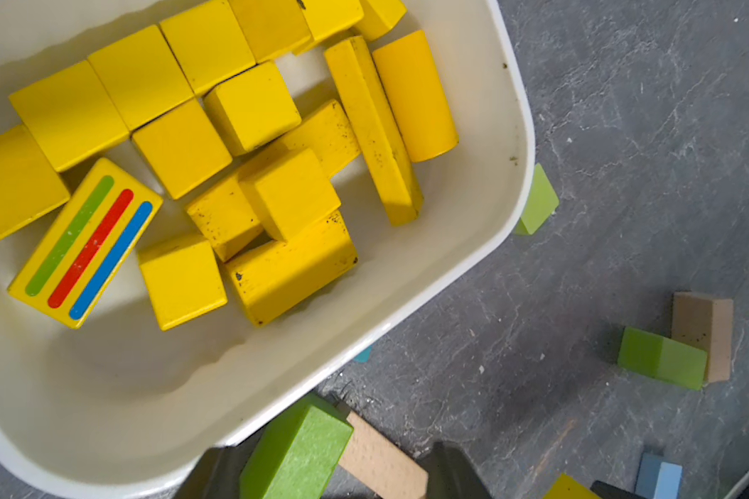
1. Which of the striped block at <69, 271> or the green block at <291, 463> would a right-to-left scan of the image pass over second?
The striped block.
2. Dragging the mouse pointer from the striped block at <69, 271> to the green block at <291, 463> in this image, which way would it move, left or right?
Right.
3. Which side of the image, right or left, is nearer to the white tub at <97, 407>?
Left.
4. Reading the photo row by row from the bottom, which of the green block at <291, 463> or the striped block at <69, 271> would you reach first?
The green block.
